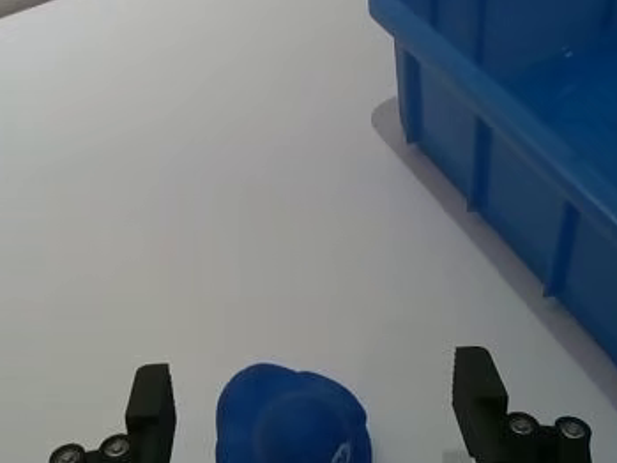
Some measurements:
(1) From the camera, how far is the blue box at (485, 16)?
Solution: 28.8 cm
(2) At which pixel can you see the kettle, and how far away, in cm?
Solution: Not in frame
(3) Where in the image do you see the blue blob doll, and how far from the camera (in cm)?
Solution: (294, 444), 18.2 cm
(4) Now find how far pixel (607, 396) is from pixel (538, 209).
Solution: 6.2 cm
